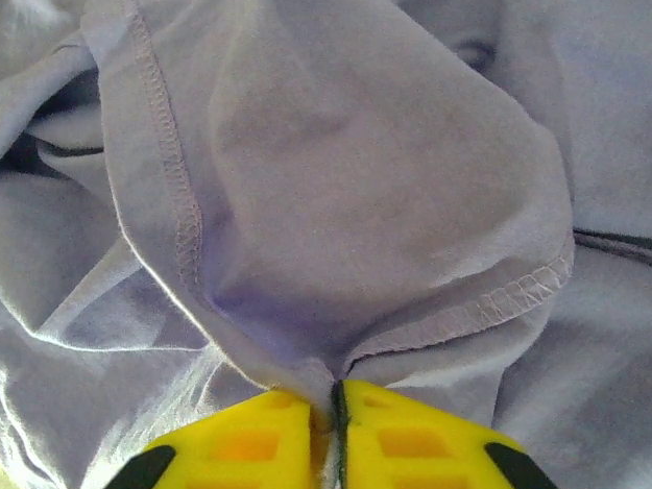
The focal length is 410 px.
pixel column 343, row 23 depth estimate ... 109 millimetres
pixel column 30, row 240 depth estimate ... 150 millimetres
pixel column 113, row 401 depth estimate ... 162 millimetres
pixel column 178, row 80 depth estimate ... 125 millimetres
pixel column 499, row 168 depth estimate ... 98 millimetres
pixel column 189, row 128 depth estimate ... 121 millimetres
